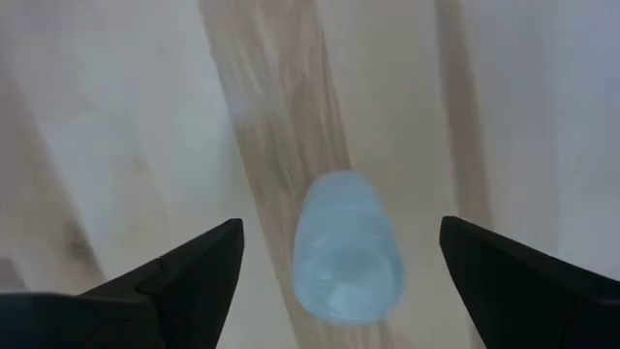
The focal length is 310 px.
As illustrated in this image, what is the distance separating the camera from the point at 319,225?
95mm

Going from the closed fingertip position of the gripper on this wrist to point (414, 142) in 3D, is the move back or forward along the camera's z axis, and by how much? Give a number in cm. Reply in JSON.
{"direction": "forward", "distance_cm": 2.7}

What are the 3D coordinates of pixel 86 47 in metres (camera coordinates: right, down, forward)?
(-0.096, -0.055, 0.131)

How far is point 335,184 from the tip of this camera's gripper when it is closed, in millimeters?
27

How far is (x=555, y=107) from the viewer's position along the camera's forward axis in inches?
5.12

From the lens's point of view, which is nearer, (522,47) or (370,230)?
(370,230)

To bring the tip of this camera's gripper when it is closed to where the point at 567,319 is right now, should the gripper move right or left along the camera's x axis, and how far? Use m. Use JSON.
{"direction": "right", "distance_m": 0.038}

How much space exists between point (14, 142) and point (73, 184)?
0.031m

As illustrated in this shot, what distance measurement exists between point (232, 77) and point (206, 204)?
0.195 ft

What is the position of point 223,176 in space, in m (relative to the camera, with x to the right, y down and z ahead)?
(-0.041, 0.000, 0.144)

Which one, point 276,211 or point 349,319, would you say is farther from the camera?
point 276,211

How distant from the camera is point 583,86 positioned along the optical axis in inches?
5.02

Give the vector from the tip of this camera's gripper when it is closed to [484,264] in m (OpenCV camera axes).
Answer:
(0.036, 0.004, -0.027)

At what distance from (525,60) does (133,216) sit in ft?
0.615

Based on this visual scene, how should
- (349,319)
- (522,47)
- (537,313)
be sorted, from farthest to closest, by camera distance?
1. (522,47)
2. (349,319)
3. (537,313)

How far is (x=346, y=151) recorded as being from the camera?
13.9 centimetres

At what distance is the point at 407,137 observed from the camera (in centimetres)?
13.6

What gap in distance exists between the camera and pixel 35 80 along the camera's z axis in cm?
13.6

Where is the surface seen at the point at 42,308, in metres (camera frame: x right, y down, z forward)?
(-0.032, 0.015, 0.037)

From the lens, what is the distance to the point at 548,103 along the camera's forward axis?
0.426 feet

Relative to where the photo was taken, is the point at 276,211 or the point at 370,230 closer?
the point at 370,230

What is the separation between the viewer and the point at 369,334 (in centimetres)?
16.5

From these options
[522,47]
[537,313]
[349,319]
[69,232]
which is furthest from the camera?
[69,232]

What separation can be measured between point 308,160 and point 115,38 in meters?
0.096

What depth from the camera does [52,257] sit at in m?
0.159

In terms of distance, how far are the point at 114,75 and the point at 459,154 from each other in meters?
0.154
